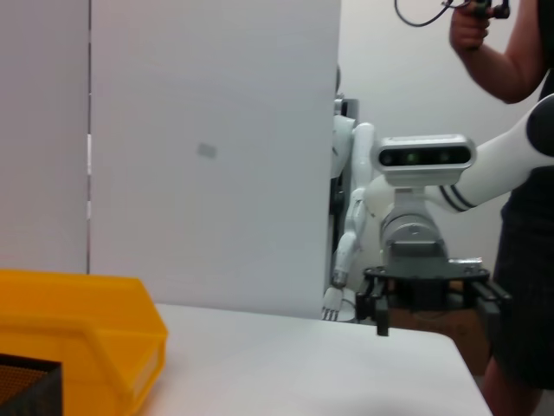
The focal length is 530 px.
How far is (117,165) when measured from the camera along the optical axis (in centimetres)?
86.3

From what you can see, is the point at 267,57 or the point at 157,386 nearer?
the point at 157,386

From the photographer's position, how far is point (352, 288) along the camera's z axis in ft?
9.435

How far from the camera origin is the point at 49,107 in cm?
74.1

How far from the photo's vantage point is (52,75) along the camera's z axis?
2.420ft

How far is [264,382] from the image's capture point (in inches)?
24.15

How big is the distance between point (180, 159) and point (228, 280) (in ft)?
0.707

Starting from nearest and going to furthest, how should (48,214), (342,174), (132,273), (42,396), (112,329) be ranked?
(42,396), (112,329), (48,214), (132,273), (342,174)

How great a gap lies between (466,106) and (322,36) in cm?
197.7

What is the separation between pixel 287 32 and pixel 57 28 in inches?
12.91

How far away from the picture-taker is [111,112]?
0.846 metres

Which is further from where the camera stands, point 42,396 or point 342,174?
point 342,174

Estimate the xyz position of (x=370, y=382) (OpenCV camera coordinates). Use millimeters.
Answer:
(118, 203, 627)

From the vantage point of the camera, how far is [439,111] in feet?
8.438

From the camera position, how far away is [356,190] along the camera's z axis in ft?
7.444

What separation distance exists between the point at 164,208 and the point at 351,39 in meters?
1.932

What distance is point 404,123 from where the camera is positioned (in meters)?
2.594

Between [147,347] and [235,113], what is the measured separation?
1.328 ft

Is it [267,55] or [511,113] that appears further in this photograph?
[511,113]

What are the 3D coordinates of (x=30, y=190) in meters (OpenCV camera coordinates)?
(-0.324, -0.027, 0.717)

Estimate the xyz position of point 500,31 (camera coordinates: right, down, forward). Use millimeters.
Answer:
(1041, -812, 2417)

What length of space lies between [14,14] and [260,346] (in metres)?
0.523

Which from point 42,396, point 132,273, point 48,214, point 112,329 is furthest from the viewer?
point 132,273
